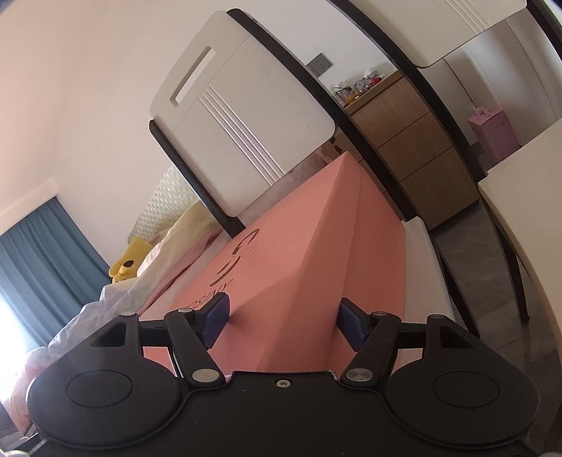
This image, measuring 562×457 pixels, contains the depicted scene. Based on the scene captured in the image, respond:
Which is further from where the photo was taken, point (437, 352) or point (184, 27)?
point (184, 27)

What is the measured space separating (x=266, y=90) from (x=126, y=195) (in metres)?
1.95

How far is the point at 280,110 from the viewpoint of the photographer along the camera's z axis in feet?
1.30

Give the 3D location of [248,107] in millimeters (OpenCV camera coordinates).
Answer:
(-64, -224, 415)

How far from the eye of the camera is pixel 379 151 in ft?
2.63

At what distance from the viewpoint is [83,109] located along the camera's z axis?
5.075 ft

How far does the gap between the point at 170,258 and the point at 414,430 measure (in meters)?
0.54

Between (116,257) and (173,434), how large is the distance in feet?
9.74

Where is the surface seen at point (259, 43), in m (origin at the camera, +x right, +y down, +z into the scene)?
(-0.042, -0.320, 0.349)

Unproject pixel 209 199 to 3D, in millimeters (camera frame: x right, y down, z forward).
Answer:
(-158, -77, 531)

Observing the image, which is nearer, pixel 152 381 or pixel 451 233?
pixel 152 381

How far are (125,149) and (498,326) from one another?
7.448ft

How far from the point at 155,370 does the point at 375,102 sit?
2.858ft

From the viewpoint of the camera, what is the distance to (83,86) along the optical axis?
1423mm

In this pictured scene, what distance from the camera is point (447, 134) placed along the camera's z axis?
0.32 m

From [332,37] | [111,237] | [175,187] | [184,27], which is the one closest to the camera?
[332,37]

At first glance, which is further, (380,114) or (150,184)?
(150,184)

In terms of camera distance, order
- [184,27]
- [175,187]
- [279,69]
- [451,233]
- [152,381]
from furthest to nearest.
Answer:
[175,187] → [184,27] → [451,233] → [279,69] → [152,381]

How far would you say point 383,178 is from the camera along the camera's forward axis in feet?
1.25

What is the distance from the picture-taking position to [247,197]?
501 mm

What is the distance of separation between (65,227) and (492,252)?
3678mm

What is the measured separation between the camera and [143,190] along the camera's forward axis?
1770mm

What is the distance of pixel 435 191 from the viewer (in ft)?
2.70
